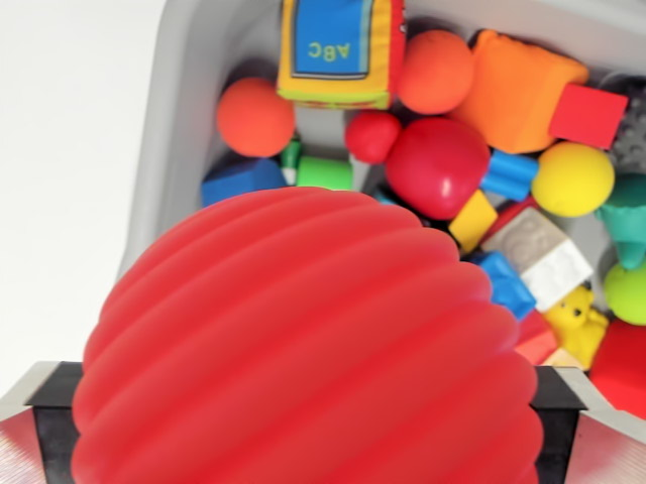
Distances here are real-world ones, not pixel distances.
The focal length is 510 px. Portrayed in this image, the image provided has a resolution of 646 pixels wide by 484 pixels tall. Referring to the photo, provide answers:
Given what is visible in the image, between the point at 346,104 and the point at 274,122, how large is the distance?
57 mm

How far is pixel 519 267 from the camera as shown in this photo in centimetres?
41.6

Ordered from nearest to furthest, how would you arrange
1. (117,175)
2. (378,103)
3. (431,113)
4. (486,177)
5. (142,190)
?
(142,190), (378,103), (431,113), (486,177), (117,175)

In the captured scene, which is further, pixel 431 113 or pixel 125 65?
pixel 125 65

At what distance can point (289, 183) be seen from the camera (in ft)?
1.434

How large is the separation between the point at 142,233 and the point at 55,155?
169 millimetres

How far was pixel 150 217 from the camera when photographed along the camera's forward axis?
344 mm

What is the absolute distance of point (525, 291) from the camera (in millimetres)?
406

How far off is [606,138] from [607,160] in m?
0.019

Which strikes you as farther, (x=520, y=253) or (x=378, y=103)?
(x=520, y=253)

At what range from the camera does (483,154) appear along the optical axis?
0.388 m

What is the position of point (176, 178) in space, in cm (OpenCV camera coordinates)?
(-10.8, -4.5, 35.9)

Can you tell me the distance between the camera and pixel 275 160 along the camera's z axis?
0.442 meters

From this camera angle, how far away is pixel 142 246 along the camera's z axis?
13.80 inches

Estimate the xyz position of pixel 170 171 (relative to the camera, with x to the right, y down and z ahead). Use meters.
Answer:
(-0.107, -0.048, 0.345)

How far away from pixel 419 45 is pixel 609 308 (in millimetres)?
310

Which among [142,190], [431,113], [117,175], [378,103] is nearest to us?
[142,190]

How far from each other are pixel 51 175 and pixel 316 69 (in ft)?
0.884

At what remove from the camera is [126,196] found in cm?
46.2

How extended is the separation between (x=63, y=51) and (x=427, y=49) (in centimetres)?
29.5

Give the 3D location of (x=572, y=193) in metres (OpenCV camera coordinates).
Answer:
(0.193, -0.040, 0.407)

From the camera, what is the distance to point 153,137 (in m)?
0.326

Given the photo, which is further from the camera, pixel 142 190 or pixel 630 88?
pixel 630 88
